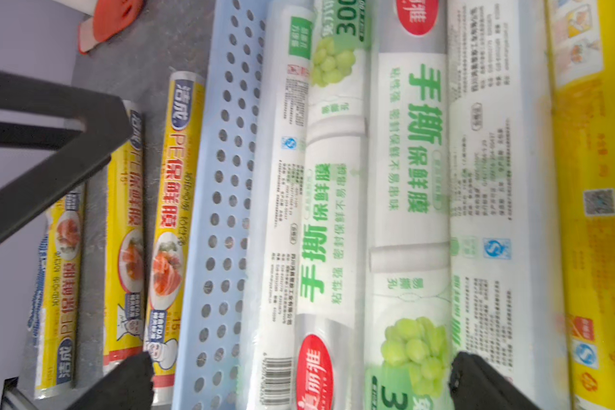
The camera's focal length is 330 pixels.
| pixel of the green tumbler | Not in this picture |
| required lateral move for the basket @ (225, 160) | Left |
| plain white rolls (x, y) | (495, 110) |
